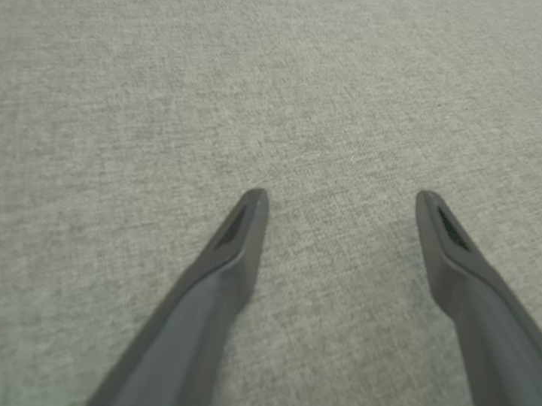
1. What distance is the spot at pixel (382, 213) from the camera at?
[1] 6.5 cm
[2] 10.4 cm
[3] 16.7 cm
2
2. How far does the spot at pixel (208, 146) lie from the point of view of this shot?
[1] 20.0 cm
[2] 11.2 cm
2
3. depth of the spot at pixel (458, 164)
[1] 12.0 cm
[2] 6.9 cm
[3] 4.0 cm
1
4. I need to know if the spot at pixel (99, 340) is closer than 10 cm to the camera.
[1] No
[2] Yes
2
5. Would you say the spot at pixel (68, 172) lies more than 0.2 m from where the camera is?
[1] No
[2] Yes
1
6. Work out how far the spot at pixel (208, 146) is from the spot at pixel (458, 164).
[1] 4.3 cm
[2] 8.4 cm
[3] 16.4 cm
2
